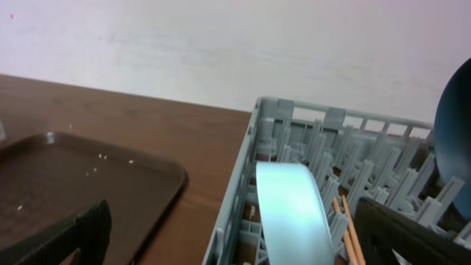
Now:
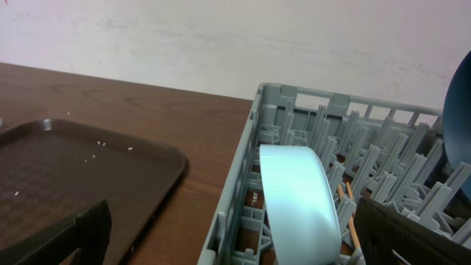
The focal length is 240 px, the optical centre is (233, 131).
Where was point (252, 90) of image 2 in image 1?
[250, 102]
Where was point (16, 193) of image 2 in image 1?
[19, 207]
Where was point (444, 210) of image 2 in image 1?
[438, 223]
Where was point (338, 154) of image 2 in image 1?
[334, 167]
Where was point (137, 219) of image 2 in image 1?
[137, 233]
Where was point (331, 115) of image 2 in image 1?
[327, 129]
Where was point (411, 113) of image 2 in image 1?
[405, 127]
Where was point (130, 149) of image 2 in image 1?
[131, 162]
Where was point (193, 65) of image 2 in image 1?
[193, 78]
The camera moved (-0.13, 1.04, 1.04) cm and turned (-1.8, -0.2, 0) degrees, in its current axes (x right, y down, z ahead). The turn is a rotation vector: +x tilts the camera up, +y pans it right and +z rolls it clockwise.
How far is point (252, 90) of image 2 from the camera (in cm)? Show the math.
Match in image 1: (250, 102)
Lens distortion: small
With the camera's turn undone = (250, 102) rotated by (1.8, 0.2, 0) degrees = (251, 94)
Parallax in y = 94 - 90 = 4 px, too small to triangulate
Depth ≈ 61.0 cm
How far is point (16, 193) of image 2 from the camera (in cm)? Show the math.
Match in image 1: (19, 207)
Lens distortion: small
With the camera's turn undone = (19, 207) rotated by (1.8, 0.2, 0) degrees = (22, 199)
Parallax in x = 22 - 16 = 6 px, too small to triangulate
Depth ≈ 29.5 cm
